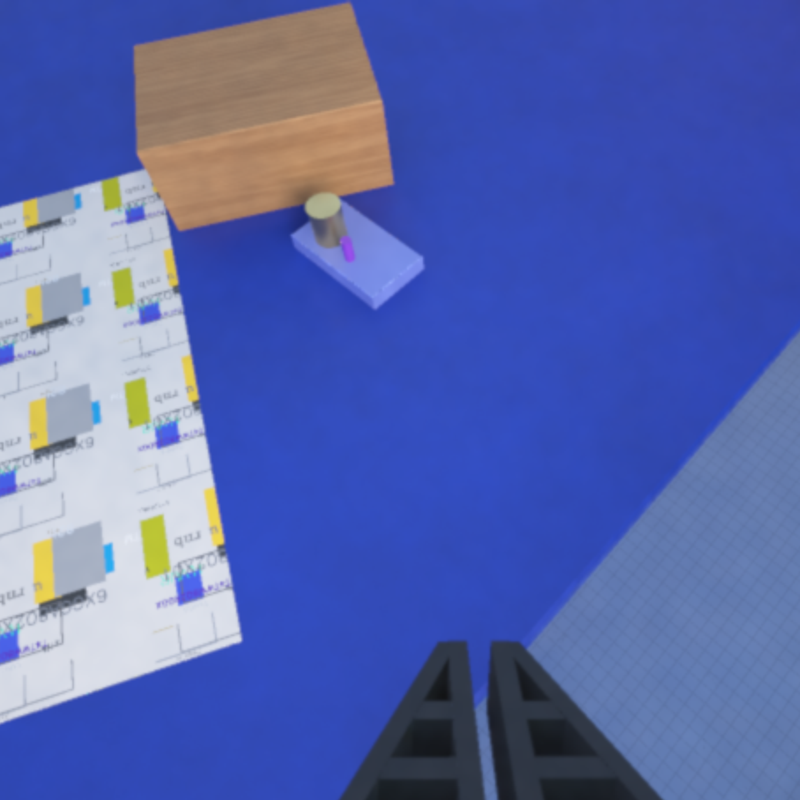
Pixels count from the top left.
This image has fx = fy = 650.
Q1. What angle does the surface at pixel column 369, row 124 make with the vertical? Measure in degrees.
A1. 0 deg

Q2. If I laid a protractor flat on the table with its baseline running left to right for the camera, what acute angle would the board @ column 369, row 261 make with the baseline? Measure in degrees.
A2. 46 deg

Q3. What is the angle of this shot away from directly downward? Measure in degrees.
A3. 31 deg

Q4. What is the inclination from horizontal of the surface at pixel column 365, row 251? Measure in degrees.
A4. 0 deg

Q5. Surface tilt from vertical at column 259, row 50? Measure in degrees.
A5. 90 deg

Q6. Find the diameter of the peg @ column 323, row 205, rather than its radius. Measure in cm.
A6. 1.8 centimeters

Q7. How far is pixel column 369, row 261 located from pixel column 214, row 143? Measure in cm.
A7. 9.8 centimeters

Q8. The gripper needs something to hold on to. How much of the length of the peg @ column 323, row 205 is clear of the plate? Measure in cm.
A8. 2.1 centimeters

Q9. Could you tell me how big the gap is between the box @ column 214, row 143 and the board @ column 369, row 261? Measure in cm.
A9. 1.2 centimeters

